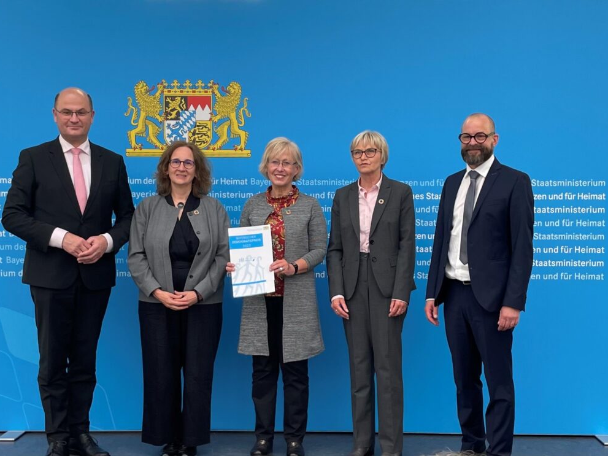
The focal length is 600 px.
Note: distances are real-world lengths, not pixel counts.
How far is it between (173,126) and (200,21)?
76 cm

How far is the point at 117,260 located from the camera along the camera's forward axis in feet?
13.9

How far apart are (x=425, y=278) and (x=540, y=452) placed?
51.7 inches

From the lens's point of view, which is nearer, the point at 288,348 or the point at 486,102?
the point at 288,348

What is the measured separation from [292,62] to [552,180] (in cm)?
197

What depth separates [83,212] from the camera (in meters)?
3.43

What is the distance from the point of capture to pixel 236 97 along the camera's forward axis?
4189 millimetres

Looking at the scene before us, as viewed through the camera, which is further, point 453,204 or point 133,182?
point 133,182

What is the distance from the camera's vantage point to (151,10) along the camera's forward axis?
4.20m

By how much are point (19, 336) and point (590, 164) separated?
412 cm

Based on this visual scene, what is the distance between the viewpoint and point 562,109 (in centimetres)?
407

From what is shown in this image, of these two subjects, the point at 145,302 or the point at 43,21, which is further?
the point at 43,21

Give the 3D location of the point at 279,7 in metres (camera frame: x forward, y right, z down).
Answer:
(4.18, -0.17, -1.54)

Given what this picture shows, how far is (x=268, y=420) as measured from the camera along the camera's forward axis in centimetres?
365

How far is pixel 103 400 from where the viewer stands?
13.9 ft

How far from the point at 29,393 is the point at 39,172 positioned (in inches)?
68.6

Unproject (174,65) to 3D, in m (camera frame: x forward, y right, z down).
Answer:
(4.21, -0.91, -1.14)

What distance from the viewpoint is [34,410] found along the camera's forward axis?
4.21 m

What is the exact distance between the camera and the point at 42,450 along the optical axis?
152 inches

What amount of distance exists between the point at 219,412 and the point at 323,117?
2196mm

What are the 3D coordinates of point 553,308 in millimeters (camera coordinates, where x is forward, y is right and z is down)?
(4107, 1710, 552)
